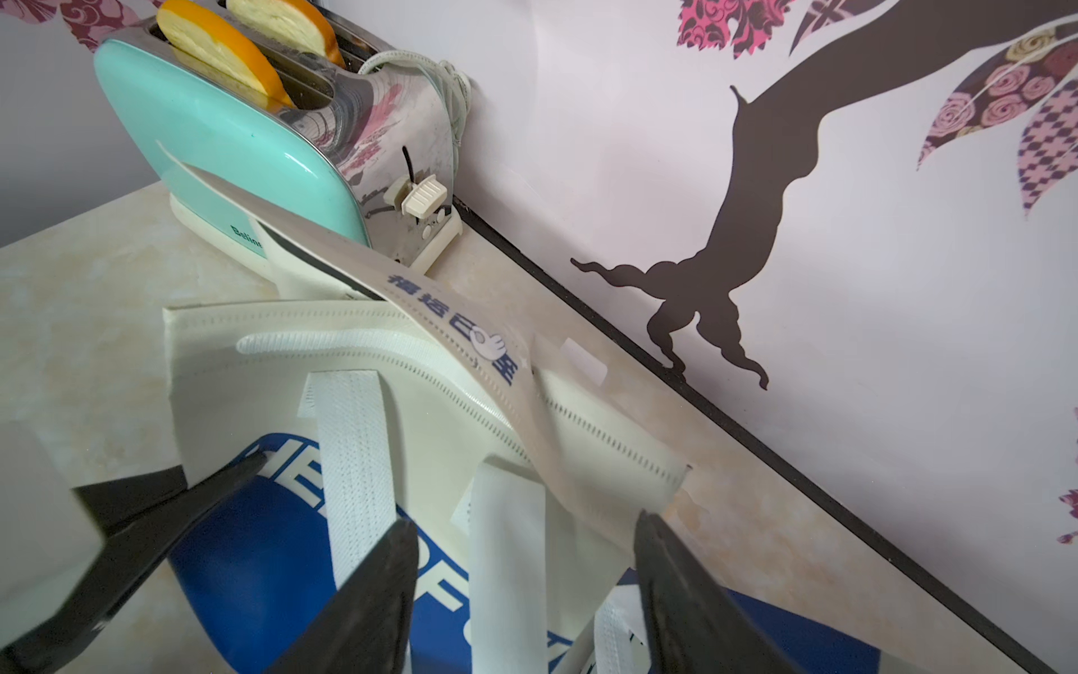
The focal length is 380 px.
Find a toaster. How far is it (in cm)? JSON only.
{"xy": [350, 158], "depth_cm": 28.4}
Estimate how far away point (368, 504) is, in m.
0.149
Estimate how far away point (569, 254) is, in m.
0.479
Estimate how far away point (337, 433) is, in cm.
15.0
